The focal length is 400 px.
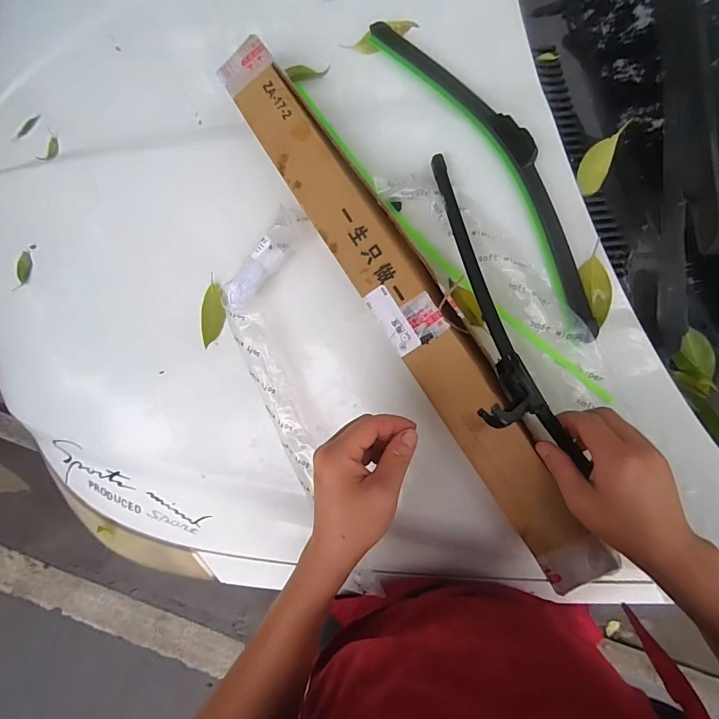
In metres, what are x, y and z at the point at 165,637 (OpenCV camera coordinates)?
(-0.716, 1.026, 1.465)

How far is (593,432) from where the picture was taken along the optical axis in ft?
1.11

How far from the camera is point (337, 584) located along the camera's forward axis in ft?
0.97

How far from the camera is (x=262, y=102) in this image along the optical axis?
459 mm

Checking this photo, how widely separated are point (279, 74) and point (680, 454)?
0.60 metres

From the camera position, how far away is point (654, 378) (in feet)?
1.36

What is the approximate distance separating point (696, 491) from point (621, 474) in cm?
17.6

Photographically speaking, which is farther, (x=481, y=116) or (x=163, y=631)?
(x=163, y=631)

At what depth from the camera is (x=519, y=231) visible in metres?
0.45

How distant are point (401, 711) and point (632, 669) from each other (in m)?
1.58

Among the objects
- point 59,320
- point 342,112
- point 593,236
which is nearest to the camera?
point 593,236

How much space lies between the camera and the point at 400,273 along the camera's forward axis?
0.42 meters

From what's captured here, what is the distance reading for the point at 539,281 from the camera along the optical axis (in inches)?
16.47

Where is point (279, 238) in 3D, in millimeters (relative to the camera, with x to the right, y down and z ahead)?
(-93, -142, 466)

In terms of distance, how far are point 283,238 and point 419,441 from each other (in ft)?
0.95

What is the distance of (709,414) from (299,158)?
51.9 centimetres

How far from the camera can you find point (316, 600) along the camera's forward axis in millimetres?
297

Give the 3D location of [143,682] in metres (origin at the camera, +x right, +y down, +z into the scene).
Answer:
(-0.853, 1.275, 1.568)

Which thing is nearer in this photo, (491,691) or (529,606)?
(491,691)

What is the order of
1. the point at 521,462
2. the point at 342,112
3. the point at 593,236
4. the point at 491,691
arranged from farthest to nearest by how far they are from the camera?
the point at 342,112
the point at 593,236
the point at 521,462
the point at 491,691

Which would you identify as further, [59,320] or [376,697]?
[59,320]

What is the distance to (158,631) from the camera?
1.48m

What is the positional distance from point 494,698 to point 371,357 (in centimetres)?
32.2
